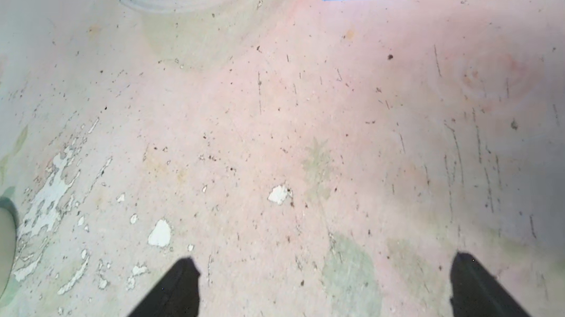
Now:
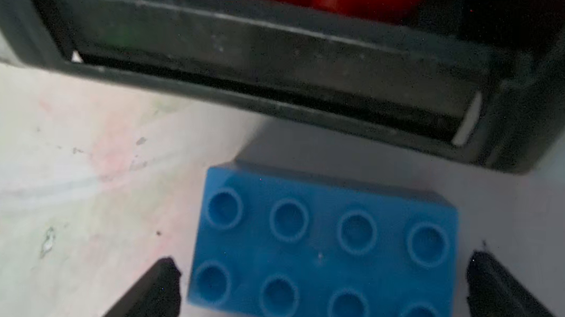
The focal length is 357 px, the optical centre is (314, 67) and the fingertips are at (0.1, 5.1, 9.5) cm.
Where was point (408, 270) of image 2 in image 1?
out of view
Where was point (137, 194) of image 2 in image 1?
out of view
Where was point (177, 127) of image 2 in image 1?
out of view
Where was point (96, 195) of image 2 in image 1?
out of view
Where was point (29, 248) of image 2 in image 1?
[253, 6]
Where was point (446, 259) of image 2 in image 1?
out of view
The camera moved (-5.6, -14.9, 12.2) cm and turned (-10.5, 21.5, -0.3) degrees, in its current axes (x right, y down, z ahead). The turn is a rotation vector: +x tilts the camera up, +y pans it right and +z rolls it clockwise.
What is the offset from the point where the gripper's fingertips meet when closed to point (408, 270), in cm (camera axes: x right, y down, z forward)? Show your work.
Same point in image 1: out of view, so can't triangulate
Estimated depth ≈ 8.7 cm
Right of the camera ≈ 2.3 cm
Down from the camera ≈ 4.6 cm
Offset = (right, down, depth) − fingertips = (2.3, 4.6, 8.7) − (0.1, 5.1, 9.5) = (2.2, -0.5, -0.8) cm
Would closing now pinch that exact spot? maybe
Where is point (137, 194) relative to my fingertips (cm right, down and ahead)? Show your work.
Same point in image 1: out of view, so can't triangulate
Estimated depth ≈ 11.5 cm
Right of the camera ≈ -5.7 cm
Down from the camera ≈ 3.9 cm
Offset = (right, down, depth) − fingertips = (-5.7, 3.9, 11.5) − (0.1, 5.1, 9.5) = (-5.8, -1.2, 2.0) cm
Would closing now pinch that exact spot? no
